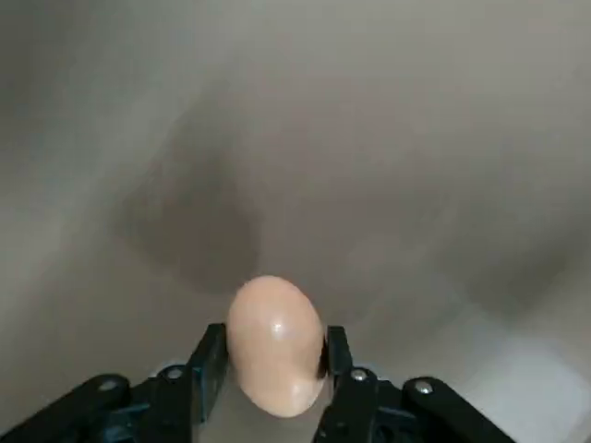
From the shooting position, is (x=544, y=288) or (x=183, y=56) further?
(x=544, y=288)

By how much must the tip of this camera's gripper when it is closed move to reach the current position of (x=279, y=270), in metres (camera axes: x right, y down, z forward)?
(-0.001, -0.028, 0.030)

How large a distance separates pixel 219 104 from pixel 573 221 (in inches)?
8.56

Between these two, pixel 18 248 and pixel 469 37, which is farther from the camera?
pixel 469 37

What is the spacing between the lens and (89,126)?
0.161 metres

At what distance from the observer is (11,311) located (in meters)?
0.169

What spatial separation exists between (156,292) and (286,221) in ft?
0.244

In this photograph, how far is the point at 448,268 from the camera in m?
0.207

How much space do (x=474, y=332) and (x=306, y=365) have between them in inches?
5.38

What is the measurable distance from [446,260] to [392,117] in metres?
0.087

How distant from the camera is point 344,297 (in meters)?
0.197

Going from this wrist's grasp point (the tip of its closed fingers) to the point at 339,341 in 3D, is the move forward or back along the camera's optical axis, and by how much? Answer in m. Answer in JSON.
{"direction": "back", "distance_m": 0.024}

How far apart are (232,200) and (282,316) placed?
0.069 metres

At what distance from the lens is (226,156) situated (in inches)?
6.87

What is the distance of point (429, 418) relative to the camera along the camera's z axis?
9.1cm

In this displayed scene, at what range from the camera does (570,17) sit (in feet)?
0.628

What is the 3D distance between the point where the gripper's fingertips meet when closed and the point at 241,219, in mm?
62

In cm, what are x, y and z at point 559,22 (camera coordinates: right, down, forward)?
(14.1, -11.0, 19.1)

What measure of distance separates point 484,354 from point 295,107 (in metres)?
0.190

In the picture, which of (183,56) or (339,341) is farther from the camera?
(183,56)

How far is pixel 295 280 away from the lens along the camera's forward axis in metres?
0.190

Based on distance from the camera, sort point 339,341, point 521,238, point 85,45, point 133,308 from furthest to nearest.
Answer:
point 521,238 > point 133,308 > point 85,45 > point 339,341

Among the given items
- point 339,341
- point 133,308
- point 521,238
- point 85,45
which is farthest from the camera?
point 521,238

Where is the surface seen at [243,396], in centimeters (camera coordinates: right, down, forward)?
(-2.9, 9.3, 19.5)

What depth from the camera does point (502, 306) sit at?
8.67 inches

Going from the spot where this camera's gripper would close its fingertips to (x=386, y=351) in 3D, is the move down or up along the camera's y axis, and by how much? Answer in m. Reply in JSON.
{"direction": "down", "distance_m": 0.022}

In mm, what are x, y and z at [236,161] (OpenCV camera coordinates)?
(-29, -32, 176)
